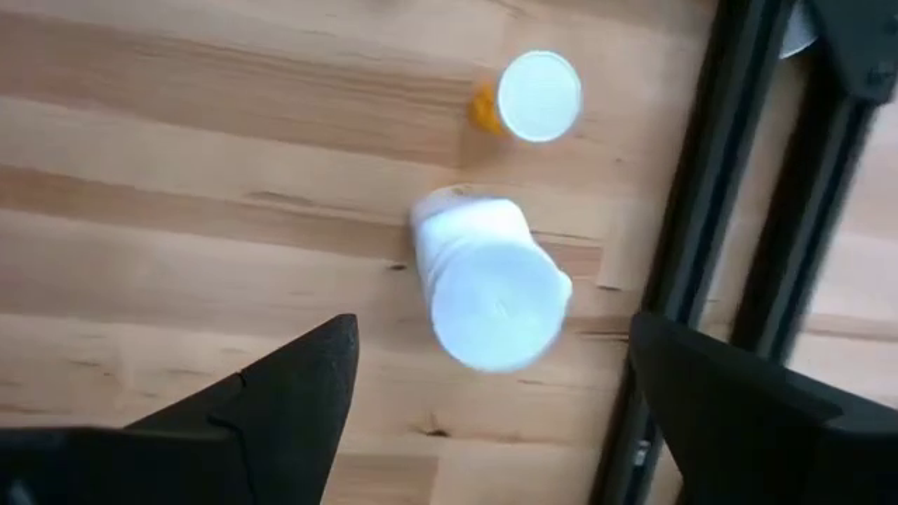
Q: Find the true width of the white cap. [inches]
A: My estimate is 1.1 inches.
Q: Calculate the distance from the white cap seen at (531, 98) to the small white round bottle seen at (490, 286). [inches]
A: Roughly 2.3 inches.
